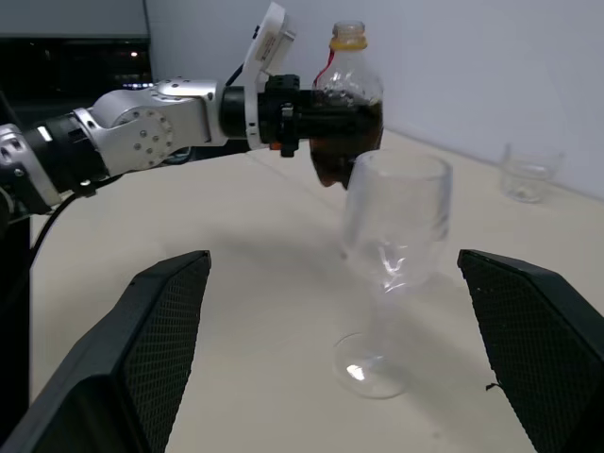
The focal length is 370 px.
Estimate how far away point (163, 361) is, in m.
0.070
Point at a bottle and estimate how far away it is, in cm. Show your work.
Position in the image: (346, 82)
Opposite edges: (317, 103), (382, 106)
Apparent size = sqrt((382 - 317)^2 + (106 - 103)^2) = 65 px
Real size ≈ 5.6 cm
Depth = focal length * real size / apparent size = 370 * 5.6 / 65 = 31.9 cm
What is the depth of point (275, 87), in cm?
32.4
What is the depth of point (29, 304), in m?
0.350
